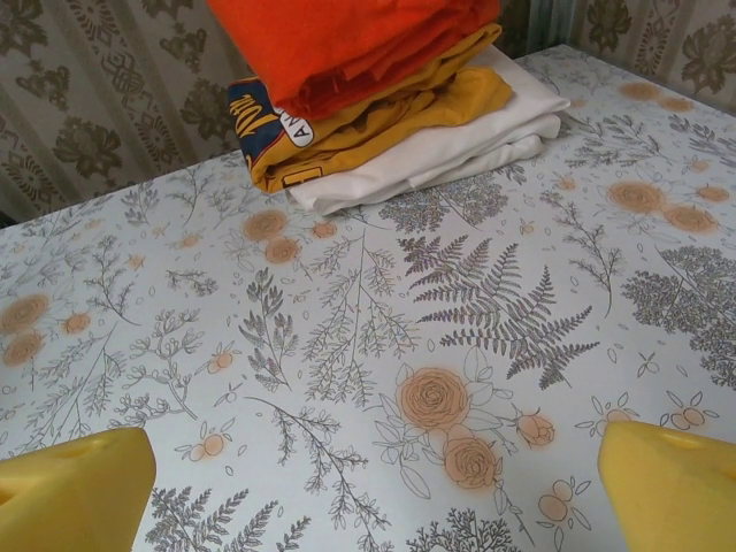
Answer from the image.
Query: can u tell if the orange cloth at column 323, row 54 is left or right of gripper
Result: Left
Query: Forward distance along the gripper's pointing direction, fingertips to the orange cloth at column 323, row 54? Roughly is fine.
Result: 25 centimetres
